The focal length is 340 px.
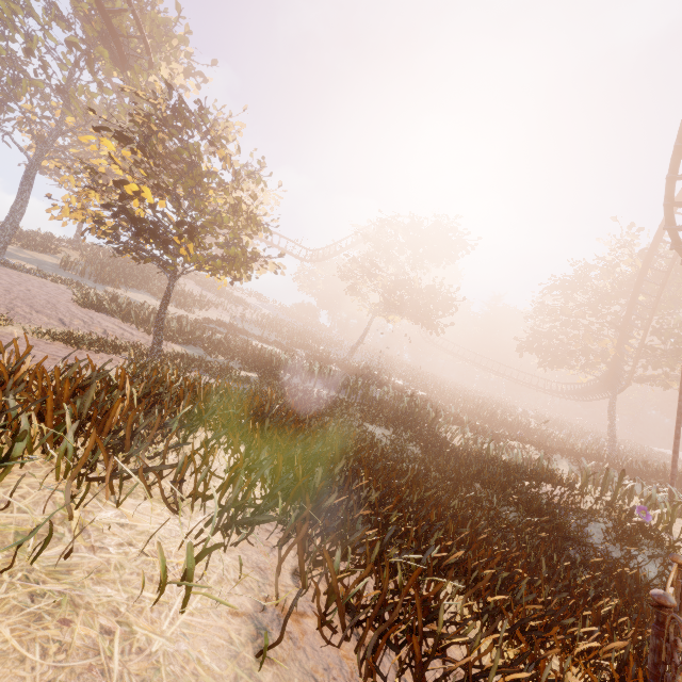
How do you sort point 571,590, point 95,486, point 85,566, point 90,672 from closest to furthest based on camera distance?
point 90,672, point 85,566, point 95,486, point 571,590

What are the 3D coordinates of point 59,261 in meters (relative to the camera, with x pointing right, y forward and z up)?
(-22.90, 27.70, 6.45)

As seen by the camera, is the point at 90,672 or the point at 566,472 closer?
the point at 90,672

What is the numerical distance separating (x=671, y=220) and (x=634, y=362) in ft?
66.0

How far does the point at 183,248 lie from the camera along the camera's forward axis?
26.3 feet

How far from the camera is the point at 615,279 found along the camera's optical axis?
29.3 meters

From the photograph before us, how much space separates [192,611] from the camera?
1501 millimetres

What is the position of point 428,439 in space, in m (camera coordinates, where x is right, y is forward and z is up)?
(3.02, 11.70, -3.38)

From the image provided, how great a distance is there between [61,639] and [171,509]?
0.90 m

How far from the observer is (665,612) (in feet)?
9.07

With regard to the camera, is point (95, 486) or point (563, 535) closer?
point (95, 486)

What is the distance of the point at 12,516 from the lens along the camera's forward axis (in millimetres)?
1525

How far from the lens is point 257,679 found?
1.37 meters

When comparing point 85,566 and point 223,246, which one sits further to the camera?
point 223,246

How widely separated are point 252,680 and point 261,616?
309 millimetres

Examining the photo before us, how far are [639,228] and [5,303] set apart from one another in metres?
44.9

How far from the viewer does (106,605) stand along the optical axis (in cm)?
133

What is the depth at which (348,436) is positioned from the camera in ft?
23.2

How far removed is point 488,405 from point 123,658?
38975 mm

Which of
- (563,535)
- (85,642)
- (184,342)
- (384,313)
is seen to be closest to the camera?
(85,642)

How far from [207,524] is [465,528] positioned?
411cm

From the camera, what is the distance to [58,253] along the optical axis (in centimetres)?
2948

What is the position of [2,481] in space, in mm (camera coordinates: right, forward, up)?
(-1706, 1720, -707)
